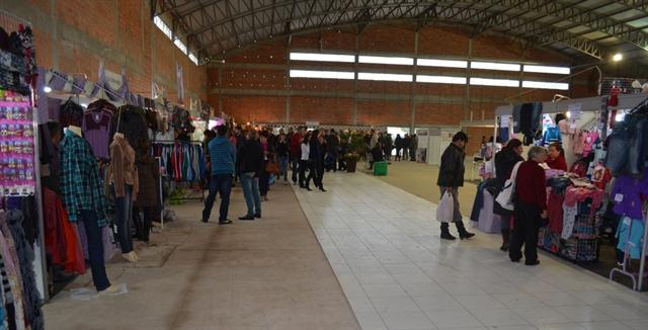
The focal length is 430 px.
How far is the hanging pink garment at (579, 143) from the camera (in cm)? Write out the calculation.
Edge pixels: (578, 129), (578, 154)
Real size ≈ 34.9 cm
Apparent size = 154 − 129 = 25 px
Depth = focal length × real size / apparent size = 430 × 34.9 / 25 = 600.3 cm
